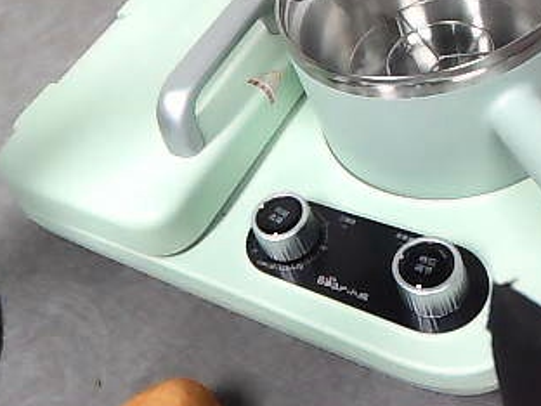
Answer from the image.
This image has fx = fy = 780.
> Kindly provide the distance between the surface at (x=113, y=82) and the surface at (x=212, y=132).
~107 mm
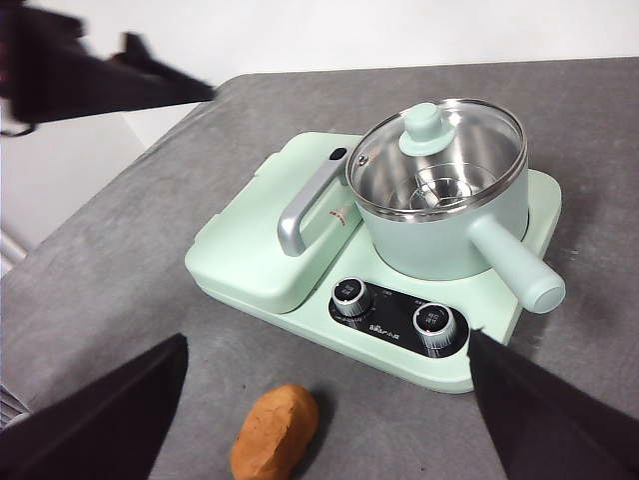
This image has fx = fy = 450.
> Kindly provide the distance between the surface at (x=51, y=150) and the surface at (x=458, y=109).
~1359 mm
